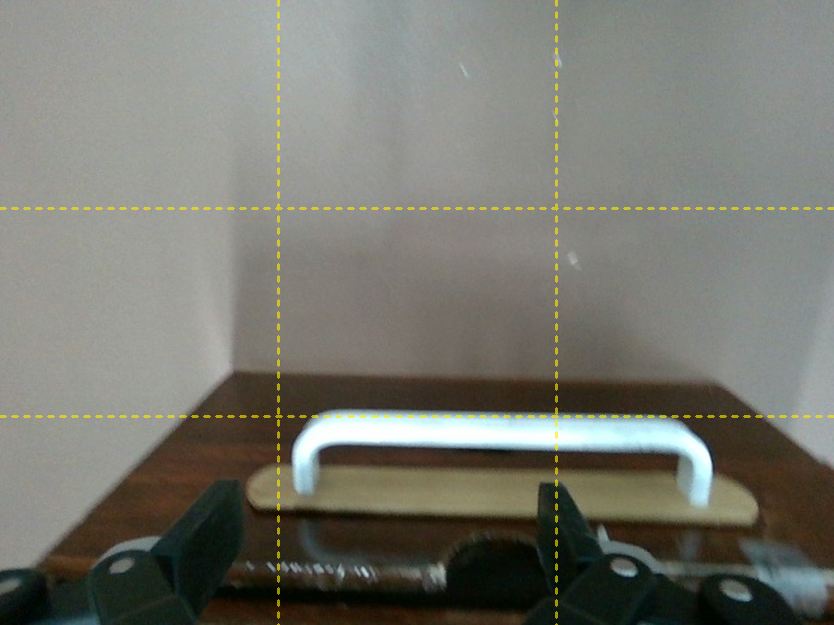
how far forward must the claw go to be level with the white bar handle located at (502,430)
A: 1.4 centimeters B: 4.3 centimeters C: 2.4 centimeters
B: 4.3 centimeters

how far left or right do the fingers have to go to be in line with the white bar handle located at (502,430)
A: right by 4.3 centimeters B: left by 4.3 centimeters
A: right by 4.3 centimeters

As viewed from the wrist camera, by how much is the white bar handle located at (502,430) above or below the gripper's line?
Up by 1.3 centimeters.

